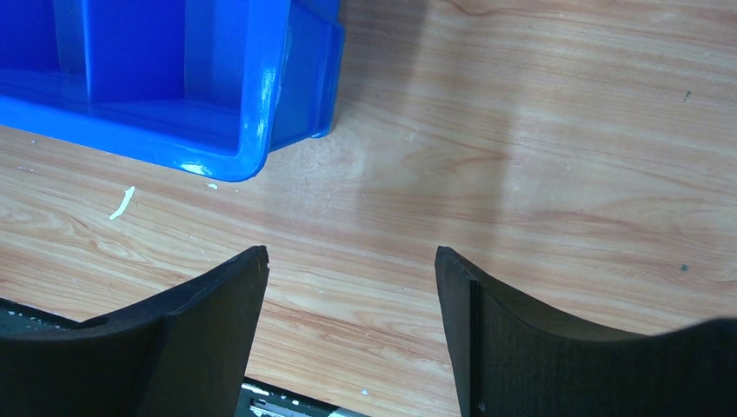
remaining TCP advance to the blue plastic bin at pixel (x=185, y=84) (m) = 0.10
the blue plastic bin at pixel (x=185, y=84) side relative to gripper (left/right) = left
